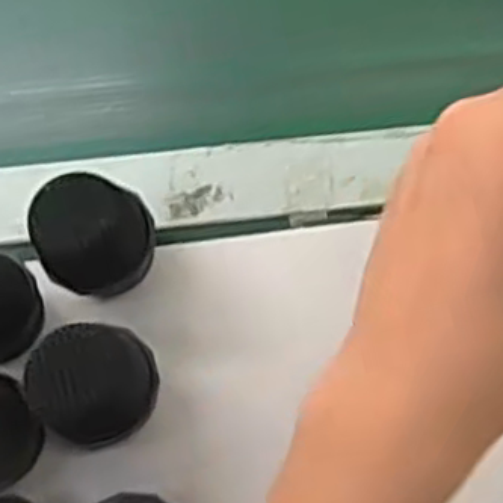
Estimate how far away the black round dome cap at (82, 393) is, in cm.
37.5
